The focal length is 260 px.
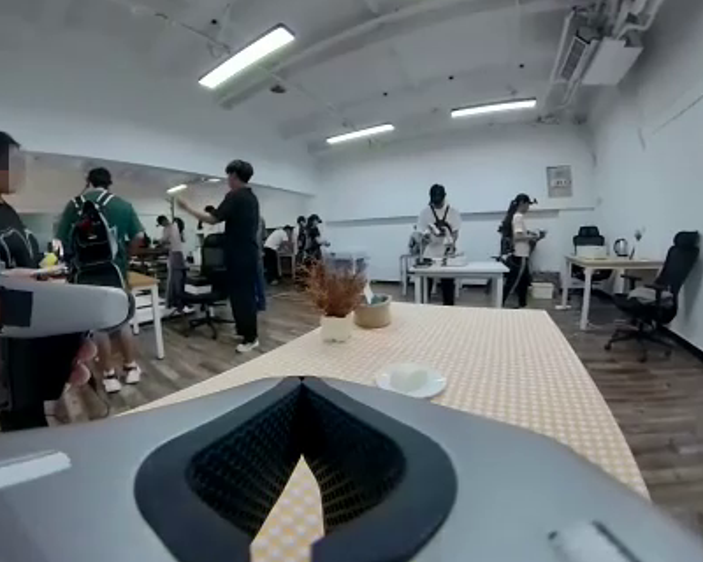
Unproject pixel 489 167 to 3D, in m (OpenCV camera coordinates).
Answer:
(2.546, -1.945, 4.360)

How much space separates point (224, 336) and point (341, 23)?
390.2 centimetres

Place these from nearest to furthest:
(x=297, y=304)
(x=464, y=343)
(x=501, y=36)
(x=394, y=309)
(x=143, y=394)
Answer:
(x=464, y=343) → (x=394, y=309) → (x=143, y=394) → (x=501, y=36) → (x=297, y=304)

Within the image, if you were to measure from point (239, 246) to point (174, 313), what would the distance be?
1.987 meters

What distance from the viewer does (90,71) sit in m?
1.479

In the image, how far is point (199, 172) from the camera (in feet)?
10.207

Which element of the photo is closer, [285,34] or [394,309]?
[394,309]

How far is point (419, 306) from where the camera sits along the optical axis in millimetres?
1248

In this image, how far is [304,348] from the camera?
2.580 feet

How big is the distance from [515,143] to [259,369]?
5.345m

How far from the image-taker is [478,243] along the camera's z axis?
473.5 centimetres

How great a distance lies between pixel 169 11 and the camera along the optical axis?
149.0cm

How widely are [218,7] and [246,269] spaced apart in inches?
111.94

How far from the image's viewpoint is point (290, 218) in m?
5.735

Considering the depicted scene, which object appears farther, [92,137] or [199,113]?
[199,113]

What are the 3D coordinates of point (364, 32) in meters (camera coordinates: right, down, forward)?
(0.275, -2.846, 2.320)

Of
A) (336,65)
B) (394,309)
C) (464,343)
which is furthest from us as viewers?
(336,65)

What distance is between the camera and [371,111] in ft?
13.560

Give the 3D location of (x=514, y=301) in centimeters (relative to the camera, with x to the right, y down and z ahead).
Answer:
(248.8, 35.4, 390.3)

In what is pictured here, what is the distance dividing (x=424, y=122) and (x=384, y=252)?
8.775 feet

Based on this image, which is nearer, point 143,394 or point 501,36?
point 143,394

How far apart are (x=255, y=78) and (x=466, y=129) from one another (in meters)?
3.791

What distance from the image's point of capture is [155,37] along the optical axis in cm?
172.6
